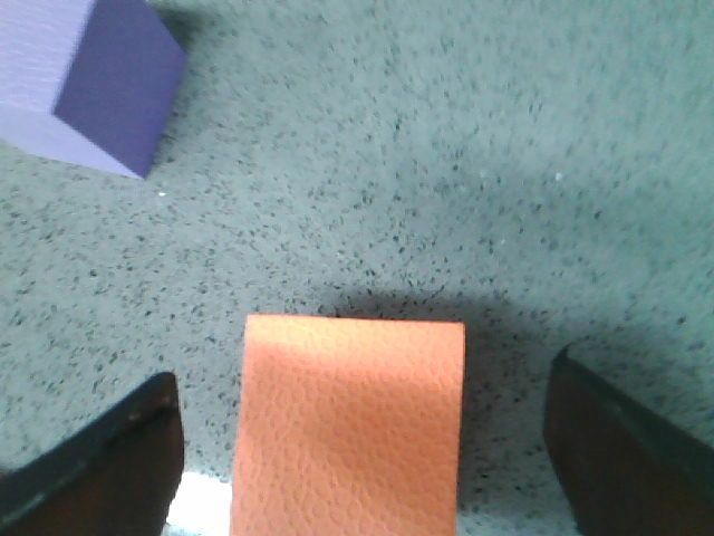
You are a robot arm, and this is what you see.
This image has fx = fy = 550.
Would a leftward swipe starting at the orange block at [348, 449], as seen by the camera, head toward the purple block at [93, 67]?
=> yes
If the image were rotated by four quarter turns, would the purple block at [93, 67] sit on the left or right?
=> left
